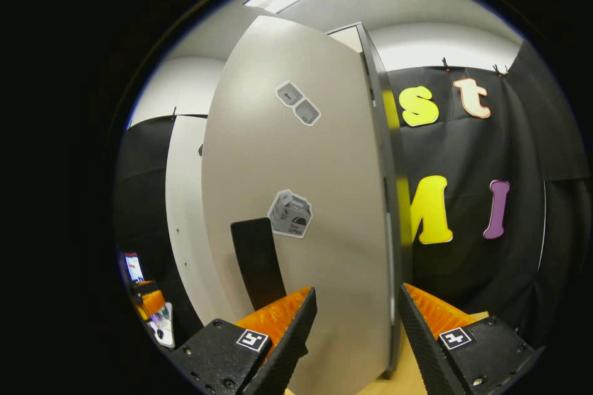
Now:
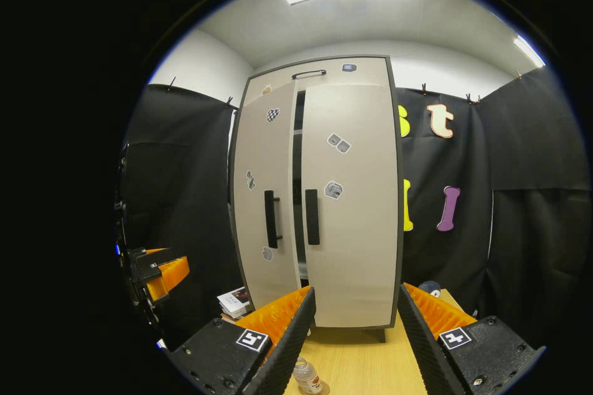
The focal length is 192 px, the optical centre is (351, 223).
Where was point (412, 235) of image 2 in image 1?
[451, 246]
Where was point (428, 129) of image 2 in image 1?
[460, 110]
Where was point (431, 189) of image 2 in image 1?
[473, 187]
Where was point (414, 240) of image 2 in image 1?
[454, 253]
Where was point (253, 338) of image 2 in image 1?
on the gripper
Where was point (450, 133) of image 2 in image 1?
[487, 112]
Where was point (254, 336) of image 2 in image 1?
on the gripper
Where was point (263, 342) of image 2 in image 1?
on the gripper
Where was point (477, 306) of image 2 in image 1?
[518, 324]
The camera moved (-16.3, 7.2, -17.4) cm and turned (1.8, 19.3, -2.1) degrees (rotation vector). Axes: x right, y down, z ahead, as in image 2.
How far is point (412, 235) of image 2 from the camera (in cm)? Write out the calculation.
In image 1: (451, 246)
Lens distortion: too large to triangulate
Estimated depth ≈ 102.2 cm
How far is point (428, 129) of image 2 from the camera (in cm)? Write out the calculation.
In image 1: (460, 110)
Lens distortion: too large to triangulate
Estimated depth ≈ 89.6 cm
